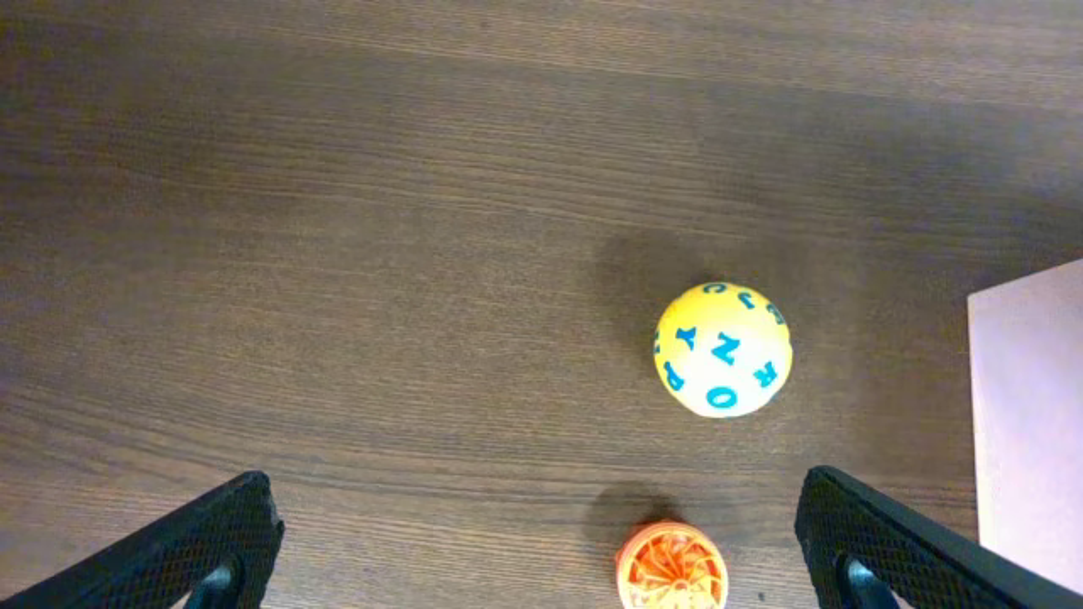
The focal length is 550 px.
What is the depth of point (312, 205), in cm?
32.8
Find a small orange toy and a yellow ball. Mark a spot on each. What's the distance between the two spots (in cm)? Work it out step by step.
Small orange toy: at (670, 567), depth ≈ 25.8 cm
Yellow ball: at (723, 352), depth ≈ 24.5 cm
Difference across the image ≈ 10.5 cm
Depth difference = 25.8 − 24.5 = 1.3 cm
Distance = √(difference across the image² + depth difference²) = √(10.5² + 1.3²) = 10.6 cm
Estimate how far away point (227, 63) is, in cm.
35.1
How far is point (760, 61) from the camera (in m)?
0.353
